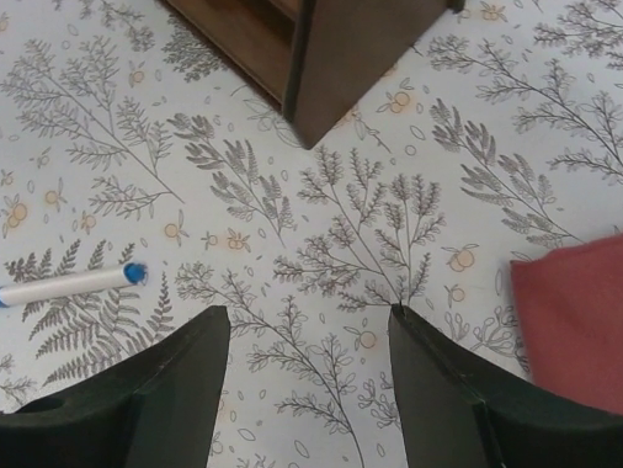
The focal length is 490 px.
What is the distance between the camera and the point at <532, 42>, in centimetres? The camera is 28.2 cm from the point at <532, 42>.
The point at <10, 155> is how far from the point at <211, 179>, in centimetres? It's about 14.5 cm.
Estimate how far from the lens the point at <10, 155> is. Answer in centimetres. Close to 32.5 cm.
